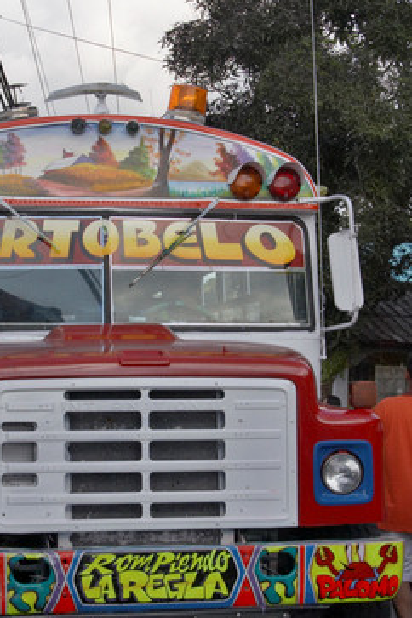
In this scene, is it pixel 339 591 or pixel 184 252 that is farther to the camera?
pixel 184 252

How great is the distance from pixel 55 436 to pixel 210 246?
1822 millimetres

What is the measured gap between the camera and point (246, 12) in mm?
25085

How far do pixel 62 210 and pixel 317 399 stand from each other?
1.87 meters

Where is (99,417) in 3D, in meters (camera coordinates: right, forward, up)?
(-0.45, 5.40, -0.46)

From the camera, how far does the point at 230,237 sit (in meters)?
6.82

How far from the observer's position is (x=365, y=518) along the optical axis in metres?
5.59

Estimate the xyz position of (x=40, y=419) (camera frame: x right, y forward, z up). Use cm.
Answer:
(-69, 530, -46)

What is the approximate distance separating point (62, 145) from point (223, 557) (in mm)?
2492

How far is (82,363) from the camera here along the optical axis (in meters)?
5.41

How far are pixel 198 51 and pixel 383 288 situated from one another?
19.3ft

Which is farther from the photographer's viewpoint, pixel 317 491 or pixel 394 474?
pixel 394 474

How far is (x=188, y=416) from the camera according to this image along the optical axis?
547 cm

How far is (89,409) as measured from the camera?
532 cm

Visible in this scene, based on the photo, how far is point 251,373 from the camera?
18.0 feet

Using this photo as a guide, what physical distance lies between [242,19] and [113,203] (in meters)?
19.0

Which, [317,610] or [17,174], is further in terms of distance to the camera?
[17,174]

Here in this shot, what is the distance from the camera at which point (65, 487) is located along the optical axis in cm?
532

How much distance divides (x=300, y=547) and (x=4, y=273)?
7.15 feet

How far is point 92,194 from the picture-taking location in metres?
6.73

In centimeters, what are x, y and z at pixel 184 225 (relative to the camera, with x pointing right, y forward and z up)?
(-11, 677, 44)
